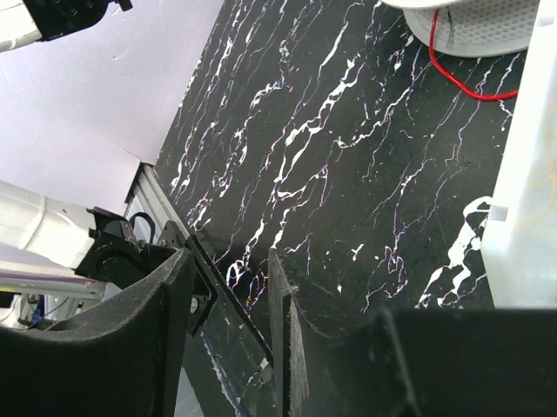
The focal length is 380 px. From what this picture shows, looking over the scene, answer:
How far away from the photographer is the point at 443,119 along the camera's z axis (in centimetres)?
28.9

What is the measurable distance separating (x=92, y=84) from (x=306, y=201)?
49.3 centimetres

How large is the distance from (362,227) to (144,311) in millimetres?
259

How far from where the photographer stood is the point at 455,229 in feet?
0.86

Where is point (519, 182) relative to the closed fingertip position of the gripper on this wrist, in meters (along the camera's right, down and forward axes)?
(0.123, -0.030, 0.021)

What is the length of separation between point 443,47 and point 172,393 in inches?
12.22

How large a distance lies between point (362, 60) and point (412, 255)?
0.644 feet

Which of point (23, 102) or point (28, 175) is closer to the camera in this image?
point (23, 102)

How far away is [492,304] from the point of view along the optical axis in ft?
0.77

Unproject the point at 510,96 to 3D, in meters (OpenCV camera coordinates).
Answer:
(0.151, -0.073, 0.258)

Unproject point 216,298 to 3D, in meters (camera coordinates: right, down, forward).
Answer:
(-0.077, 0.110, 0.457)

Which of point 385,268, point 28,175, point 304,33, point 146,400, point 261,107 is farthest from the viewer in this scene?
point 28,175

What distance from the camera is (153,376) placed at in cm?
8.4

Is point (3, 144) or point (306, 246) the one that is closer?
point (306, 246)

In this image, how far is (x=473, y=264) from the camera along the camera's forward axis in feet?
0.82

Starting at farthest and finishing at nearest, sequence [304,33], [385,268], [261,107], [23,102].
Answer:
[23,102]
[261,107]
[304,33]
[385,268]

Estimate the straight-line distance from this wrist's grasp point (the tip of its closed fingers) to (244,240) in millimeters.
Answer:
292

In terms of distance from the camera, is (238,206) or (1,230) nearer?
(1,230)

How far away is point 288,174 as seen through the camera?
40.9 centimetres

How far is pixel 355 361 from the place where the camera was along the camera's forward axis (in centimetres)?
4.7

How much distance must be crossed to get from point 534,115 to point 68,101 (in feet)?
2.24

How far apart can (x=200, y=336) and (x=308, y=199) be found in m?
0.23

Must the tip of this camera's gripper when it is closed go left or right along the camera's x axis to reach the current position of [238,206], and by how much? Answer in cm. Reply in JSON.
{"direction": "left", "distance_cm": 3.0}

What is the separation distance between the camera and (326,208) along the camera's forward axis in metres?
0.35

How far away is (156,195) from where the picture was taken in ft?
2.23

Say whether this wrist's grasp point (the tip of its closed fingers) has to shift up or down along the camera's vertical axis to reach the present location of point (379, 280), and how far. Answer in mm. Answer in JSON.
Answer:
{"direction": "down", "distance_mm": 36}

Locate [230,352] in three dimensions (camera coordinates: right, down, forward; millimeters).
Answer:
(-54, 159, 412)
